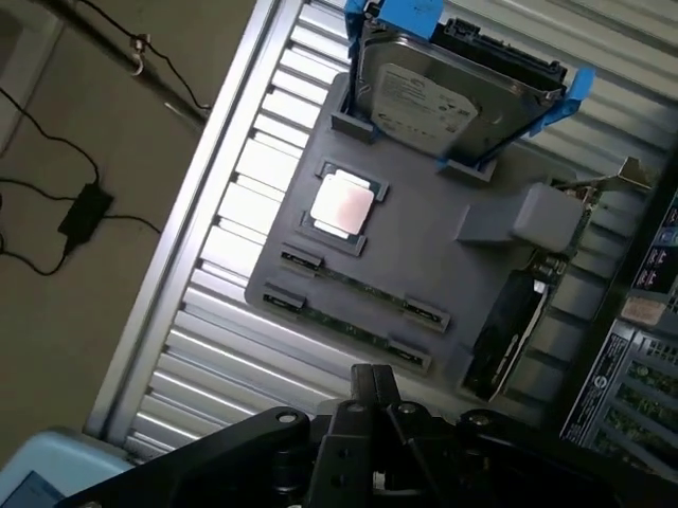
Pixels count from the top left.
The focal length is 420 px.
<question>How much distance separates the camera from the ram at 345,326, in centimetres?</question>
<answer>I'd estimate 34.6 cm.</answer>
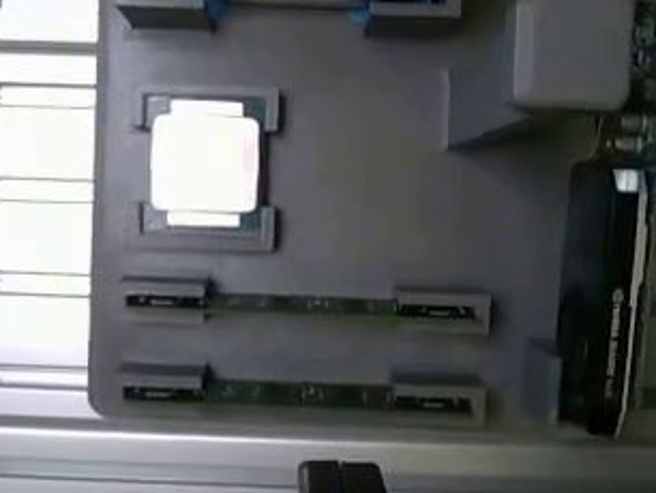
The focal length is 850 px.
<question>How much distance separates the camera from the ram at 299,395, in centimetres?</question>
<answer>I'd estimate 34.8 cm.</answer>
